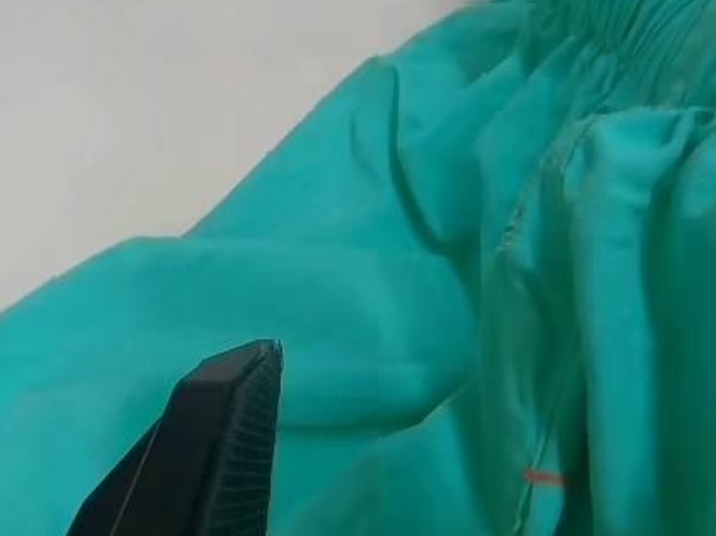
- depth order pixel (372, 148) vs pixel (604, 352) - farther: pixel (372, 148)
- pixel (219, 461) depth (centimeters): 7
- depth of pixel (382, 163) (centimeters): 21
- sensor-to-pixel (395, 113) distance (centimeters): 22
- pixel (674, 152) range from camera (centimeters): 9
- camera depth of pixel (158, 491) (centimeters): 7
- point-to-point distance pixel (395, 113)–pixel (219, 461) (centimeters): 17
